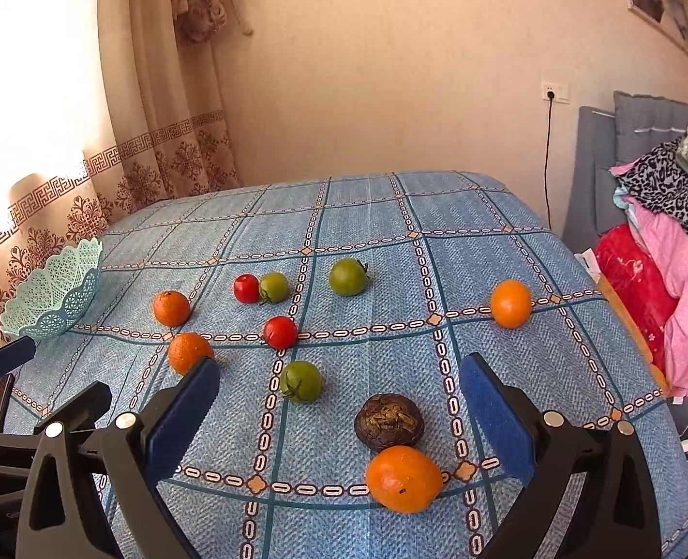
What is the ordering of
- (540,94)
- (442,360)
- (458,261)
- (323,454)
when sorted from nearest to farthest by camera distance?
1. (323,454)
2. (442,360)
3. (458,261)
4. (540,94)

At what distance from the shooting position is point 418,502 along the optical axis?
0.115 metres

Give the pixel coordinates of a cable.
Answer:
(549, 126)

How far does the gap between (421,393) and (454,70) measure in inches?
51.14

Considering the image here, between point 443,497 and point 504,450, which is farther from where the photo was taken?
point 443,497

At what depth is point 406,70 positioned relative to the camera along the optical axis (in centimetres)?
99.4

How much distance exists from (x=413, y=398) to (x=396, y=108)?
1.220 meters

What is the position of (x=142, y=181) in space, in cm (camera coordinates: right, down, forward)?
(-58.1, -28.1, 68.5)

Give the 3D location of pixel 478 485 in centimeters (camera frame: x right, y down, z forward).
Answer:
(7.8, 11.8, 12.9)

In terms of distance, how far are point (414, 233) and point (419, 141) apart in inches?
40.31

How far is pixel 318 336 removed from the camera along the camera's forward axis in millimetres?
248

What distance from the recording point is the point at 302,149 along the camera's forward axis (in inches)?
48.27

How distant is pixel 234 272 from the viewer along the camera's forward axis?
335 mm

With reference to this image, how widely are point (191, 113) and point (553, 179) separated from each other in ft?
5.660

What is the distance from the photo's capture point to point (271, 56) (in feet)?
3.178

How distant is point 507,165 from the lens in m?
1.189

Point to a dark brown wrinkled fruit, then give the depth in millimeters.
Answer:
[388, 421], 155 millimeters

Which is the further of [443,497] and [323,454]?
[323,454]

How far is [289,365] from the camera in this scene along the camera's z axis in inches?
7.66
